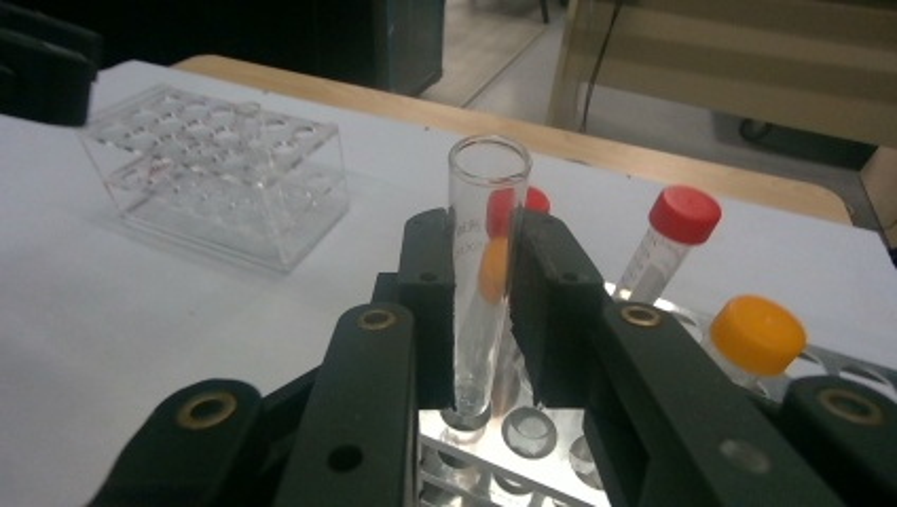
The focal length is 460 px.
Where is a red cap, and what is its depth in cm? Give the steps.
Pixel: (686, 214)
Edge pixels: (656, 200), (711, 227)
Size in pixels = √((711 - 656)² + (227 - 200)²) = 61 px
True size ≈ 1.9 cm
Distance from the camera = focal length × true size / size in pixels = 460 × 1.9 / 61 = 14.3 cm
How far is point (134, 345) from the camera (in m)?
0.262
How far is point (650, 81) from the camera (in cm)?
141.2
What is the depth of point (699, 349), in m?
0.065
